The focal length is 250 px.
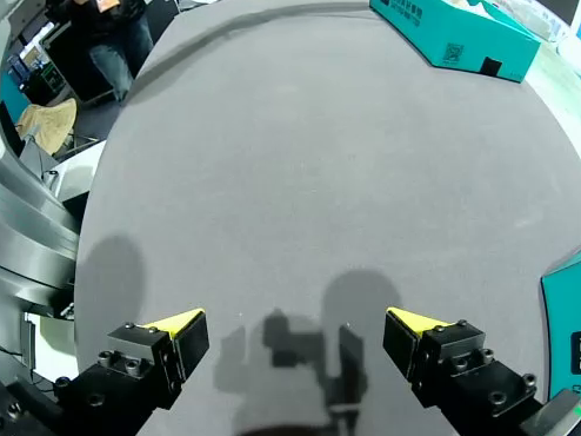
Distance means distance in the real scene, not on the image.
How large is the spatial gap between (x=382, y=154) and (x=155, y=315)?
314mm

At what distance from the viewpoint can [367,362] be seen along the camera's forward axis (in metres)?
0.189

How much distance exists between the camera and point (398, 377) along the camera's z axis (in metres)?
0.178

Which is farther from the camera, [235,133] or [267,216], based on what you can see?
[235,133]

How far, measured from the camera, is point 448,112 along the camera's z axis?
29.9 cm

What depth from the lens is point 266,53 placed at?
0.395 metres

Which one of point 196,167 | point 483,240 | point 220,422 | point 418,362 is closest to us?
point 418,362

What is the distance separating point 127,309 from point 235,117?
285 mm

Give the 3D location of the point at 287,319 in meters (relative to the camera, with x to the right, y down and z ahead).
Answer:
(-0.003, 0.092, 0.213)

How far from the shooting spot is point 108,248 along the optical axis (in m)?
0.262

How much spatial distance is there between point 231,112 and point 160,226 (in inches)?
7.34

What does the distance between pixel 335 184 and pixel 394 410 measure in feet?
0.791

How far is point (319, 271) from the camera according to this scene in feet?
0.751

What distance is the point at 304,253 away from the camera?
9.35 inches

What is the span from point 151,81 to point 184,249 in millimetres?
403

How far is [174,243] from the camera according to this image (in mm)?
255

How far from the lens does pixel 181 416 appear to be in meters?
0.176

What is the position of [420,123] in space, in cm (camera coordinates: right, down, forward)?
(17.8, -13.1, 29.2)

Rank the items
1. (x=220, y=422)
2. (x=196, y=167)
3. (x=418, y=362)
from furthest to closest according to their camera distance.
1. (x=196, y=167)
2. (x=220, y=422)
3. (x=418, y=362)

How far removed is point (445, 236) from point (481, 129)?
21.2 cm

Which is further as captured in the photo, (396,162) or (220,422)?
(396,162)

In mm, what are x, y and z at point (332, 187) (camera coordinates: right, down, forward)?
(45, -32, 264)

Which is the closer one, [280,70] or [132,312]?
[132,312]
